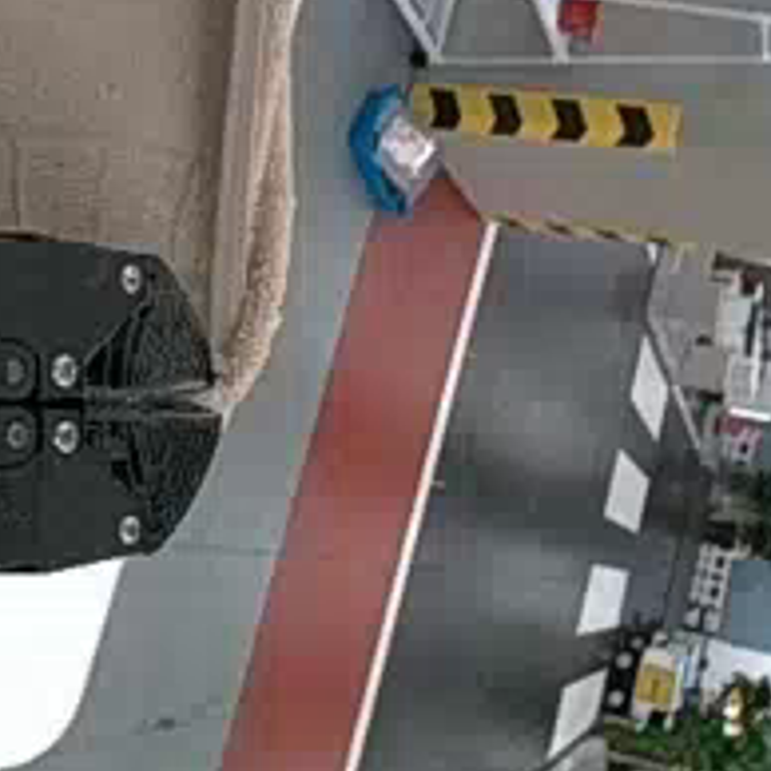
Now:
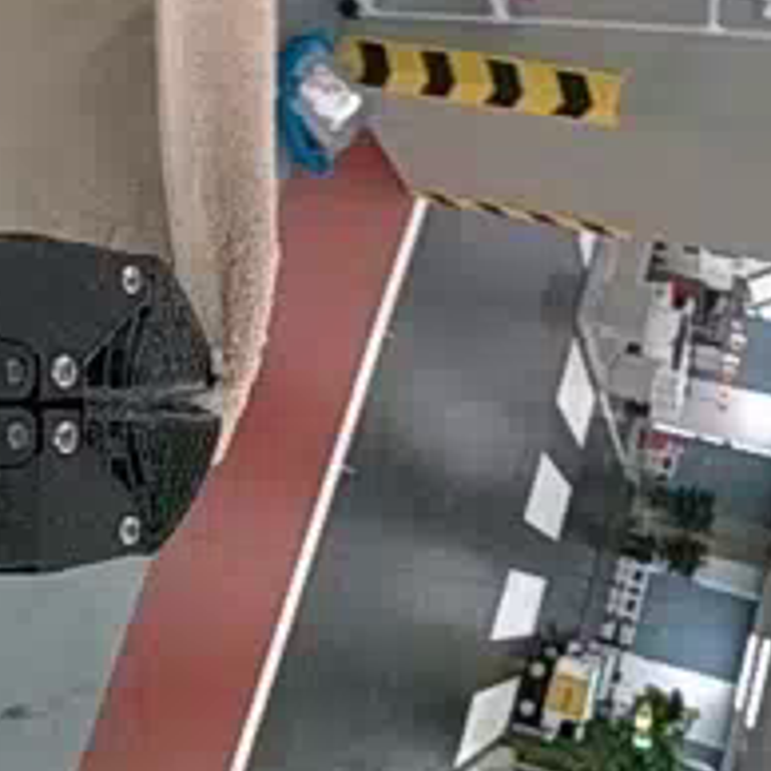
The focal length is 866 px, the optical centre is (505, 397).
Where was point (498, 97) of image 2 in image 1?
[563, 132]
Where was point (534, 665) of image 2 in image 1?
[621, 657]
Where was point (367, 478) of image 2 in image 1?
[455, 490]
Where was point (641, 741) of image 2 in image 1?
[732, 728]
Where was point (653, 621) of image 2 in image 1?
[737, 608]
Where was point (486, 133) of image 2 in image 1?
[554, 165]
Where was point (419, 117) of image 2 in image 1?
[489, 153]
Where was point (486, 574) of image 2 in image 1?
[569, 570]
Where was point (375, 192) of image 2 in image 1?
[451, 224]
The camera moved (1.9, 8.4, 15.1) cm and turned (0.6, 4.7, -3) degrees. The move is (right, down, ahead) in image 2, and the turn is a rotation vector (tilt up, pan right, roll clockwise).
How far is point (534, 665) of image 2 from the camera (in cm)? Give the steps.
In image 1: (621, 657)
Lens distortion: small
Corrected for the turn = (621, 657) rotated by (-0.6, -4.7, 3) degrees = (536, 669)
Shift in y = 669 - 665 = 4 px, too small to triangulate
Depth by eye: about 862.0 cm
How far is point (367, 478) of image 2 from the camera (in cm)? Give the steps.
In image 1: (455, 490)
Lens distortion: small
Corrected for the turn = (455, 490) rotated by (-0.6, -4.7, 3) degrees = (378, 495)
Shift in y = 495 - 478 = 17 px
Pixels from centre = 495 - 397 = 98 px
Depth = (focal length * move down - pixels from centre * move ahead) / shift = (866 * 8.4 - 98 * 15.1) / 17 = (7274.4 - 1479.8) / 17 = 5794.6 / 17 = 340.9 cm
